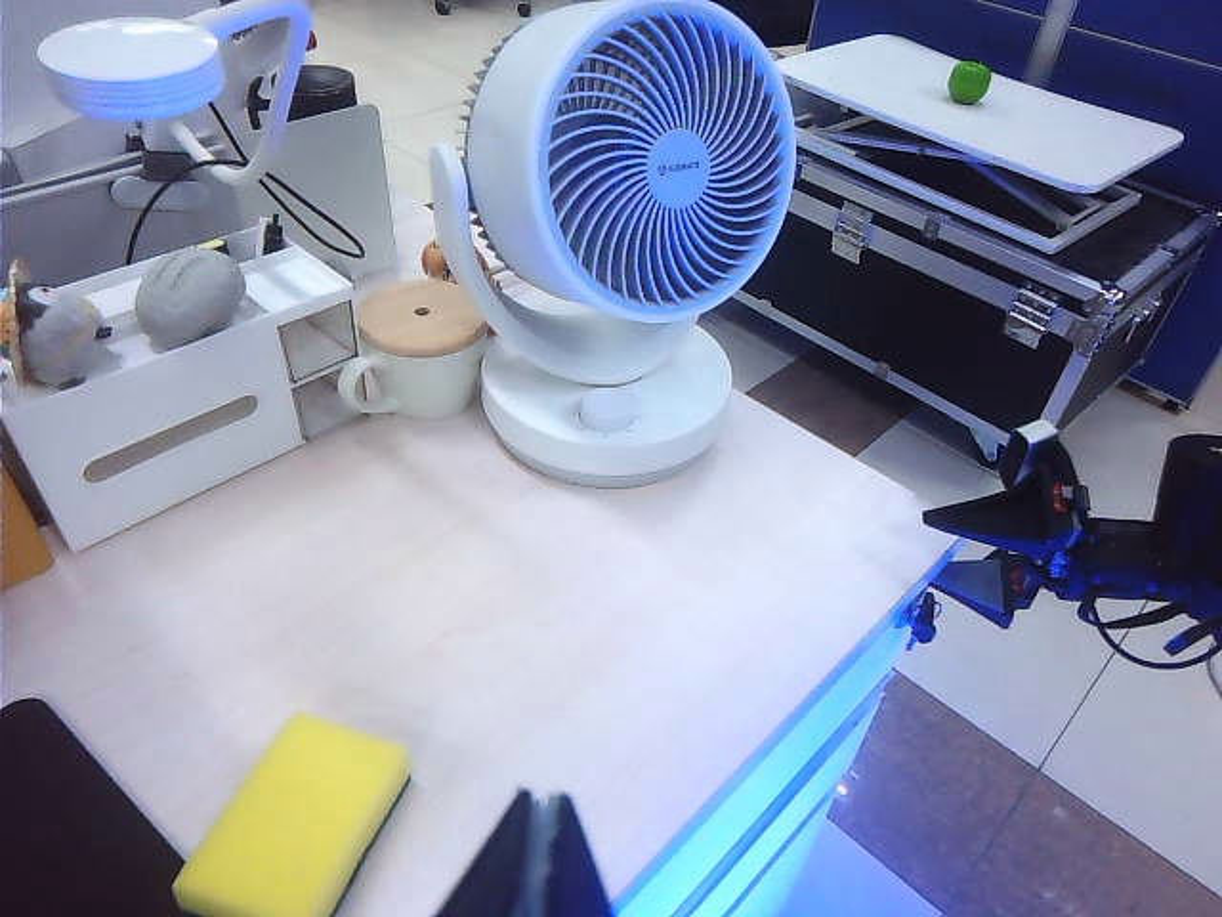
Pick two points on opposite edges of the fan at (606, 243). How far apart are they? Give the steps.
Actual span ~ 23.1 cm
Edge pixels: (442, 243), (772, 243)
Span in pixels = 772 - 442 = 330 px
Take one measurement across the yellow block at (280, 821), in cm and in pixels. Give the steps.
Actual span ~ 7.1 cm
Edge pixels: (235, 795), (356, 865)
Span in pixels = sqrt((356 - 235)**2 + (865 - 795)**2) = 140 px
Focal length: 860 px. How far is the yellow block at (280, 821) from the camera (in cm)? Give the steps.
Depth = focal length * actual span / span in pixels = 860 * 7.1 / 140 = 43.6 cm
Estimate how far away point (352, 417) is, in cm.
70.7
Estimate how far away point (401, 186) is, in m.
2.674
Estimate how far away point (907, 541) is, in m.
0.654
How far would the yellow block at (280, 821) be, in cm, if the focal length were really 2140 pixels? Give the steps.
Depth = focal length * actual span / span in pixels = 2140 * 7.1 / 140 = 108.5 cm
